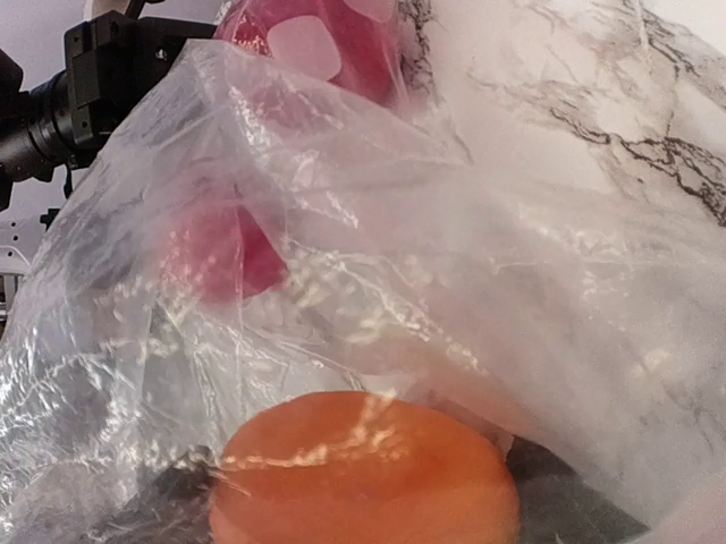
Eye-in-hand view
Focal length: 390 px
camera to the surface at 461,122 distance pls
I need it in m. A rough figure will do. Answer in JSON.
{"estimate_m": 0.12}
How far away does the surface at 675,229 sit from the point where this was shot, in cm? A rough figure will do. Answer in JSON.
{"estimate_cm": 7}
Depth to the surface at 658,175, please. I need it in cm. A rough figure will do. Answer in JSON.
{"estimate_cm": 7}
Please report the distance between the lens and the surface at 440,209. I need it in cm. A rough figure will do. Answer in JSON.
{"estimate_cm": 12}
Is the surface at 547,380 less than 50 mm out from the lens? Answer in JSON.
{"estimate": false}
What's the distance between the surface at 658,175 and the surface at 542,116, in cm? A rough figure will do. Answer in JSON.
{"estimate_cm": 4}
